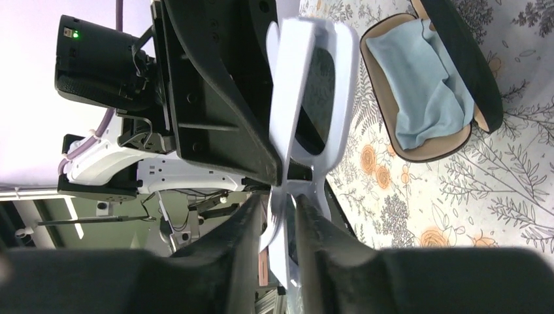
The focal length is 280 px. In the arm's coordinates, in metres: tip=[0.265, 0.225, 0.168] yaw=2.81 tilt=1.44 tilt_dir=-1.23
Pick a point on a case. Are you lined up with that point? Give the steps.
Case: pixel (460, 55)
Where the gripper would land, going straight down: (525, 187)
Gap right in the picture ≈ 0.003 m
Gap up in the picture ≈ 0.081 m
Picture right, in the arm's axes = (cos(yaw), sin(yaw)) = (cos(2.81), sin(2.81)) = (-0.946, 0.326)
Picture up, in the arm's axes = (-sin(yaw), cos(yaw)) = (-0.326, -0.946)
Move = gap right × picture right + gap up × picture up = 0.003 × (-0.946, 0.326) + 0.081 × (-0.326, -0.946) = (-0.029, -0.076) m
New position = tip + move = (0.265, 0.225) + (-0.029, -0.076) = (0.236, 0.149) m
Distance to move = √((-0.029)² + (-0.076)²) = 0.081 m
Lined up (within 0.02 m)? 0.081 ≥ 0.02, so no
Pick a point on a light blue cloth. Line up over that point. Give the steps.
Light blue cloth: pixel (433, 98)
Where the gripper would land, going straight down: (525, 187)
Gap right in the picture ≈ -0.051 m
Gap up in the picture ≈ 0.068 m
Picture right, in the arm's axes = (cos(yaw), sin(yaw)) = (cos(2.81), sin(2.81)) = (-0.946, 0.326)
Picture up, in the arm's axes = (-sin(yaw), cos(yaw)) = (-0.326, -0.946)
Move = gap right × picture right + gap up × picture up = -0.051 × (-0.946, 0.326) + 0.068 × (-0.326, -0.946) = (0.026, -0.081) m
New position = tip + move = (0.265, 0.225) + (0.026, -0.081) = (0.291, 0.144) m
Distance to move = √(0.026² + (-0.081)²) = 0.085 m
Lined up before the move (within 0.02 m)? 0.085 ≥ 0.02, so no
